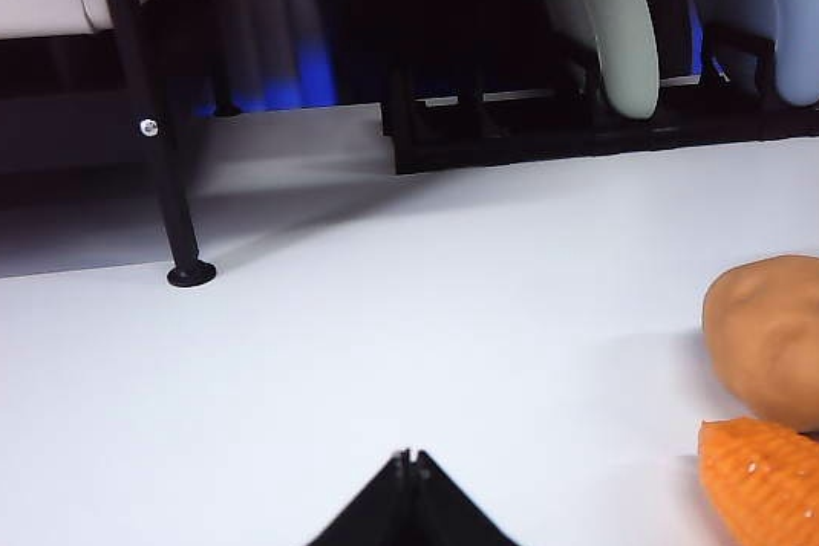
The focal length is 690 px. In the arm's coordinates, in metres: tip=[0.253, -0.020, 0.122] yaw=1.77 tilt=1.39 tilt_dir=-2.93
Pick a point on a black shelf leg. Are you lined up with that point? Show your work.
Black shelf leg: pixel (178, 196)
Spot straight below the gripper: below the picture
Offset right in the picture: about -0.131 m
Offset up in the picture: about 0.270 m
Picture right, in the arm's axes = (cos(yaw), sin(yaw)) = (cos(1.77), sin(1.77)) = (-0.198, 0.980)
Picture up, in the arm's axes = (-sin(yaw), cos(yaw)) = (-0.980, -0.198)
Move = offset right * picture right + offset up * picture up = -0.131 * (-0.198, 0.980) + 0.270 * (-0.980, -0.198) = (-0.239, -0.182) m
Target = tip + move = (0.253, -0.020) + (-0.239, -0.182) = (0.014, -0.202) m
Length of the move = sqrt((-0.239)^2 + (-0.182)^2) = 0.300 m
Lined up (within 0.02 m)? 0.300 >= 0.02, so no
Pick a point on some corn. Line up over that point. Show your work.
Corn: pixel (813, 525)
Spot straight below the gripper: below the picture
Offset right in the picture: about 0.109 m
Offset up in the picture: about 0.040 m
Picture right, in the arm's axes = (cos(yaw), sin(yaw)) = (cos(1.77), sin(1.77)) = (-0.198, 0.980)
Picture up, in the arm's axes = (-sin(yaw), cos(yaw)) = (-0.980, -0.198)
Move = offset right * picture right + offset up * picture up = 0.109 * (-0.198, 0.980) + 0.040 * (-0.980, -0.198) = (-0.061, 0.099) m
Target = tip + move = (0.253, -0.020) + (-0.061, 0.099) = (0.192, 0.079) m
Length of the move = sqrt((-0.061)^2 + 0.099^2) = 0.116 m
Lined up before the move (within 0.02 m)? 0.116 >= 0.02, so no
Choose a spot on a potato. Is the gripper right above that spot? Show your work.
Potato: pixel (798, 338)
Spot straight below the gripper: below the picture
Offset right in the picture: about 0.135 m
Offset up in the picture: about 0.112 m
Picture right, in the arm's axes = (cos(yaw), sin(yaw)) = (cos(1.77), sin(1.77)) = (-0.198, 0.980)
Picture up, in the arm's axes = (-sin(yaw), cos(yaw)) = (-0.980, -0.198)
Move = offset right * picture right + offset up * picture up = 0.135 * (-0.198, 0.980) + 0.112 * (-0.980, -0.198) = (-0.136, 0.110) m
Target = tip + move = (0.253, -0.020) + (-0.136, 0.110) = (0.117, 0.090) m
Length of the move = sqrt((-0.136)^2 + 0.110^2) = 0.175 m
Lined up (within 0.02 m)? 0.175 >= 0.02, so no
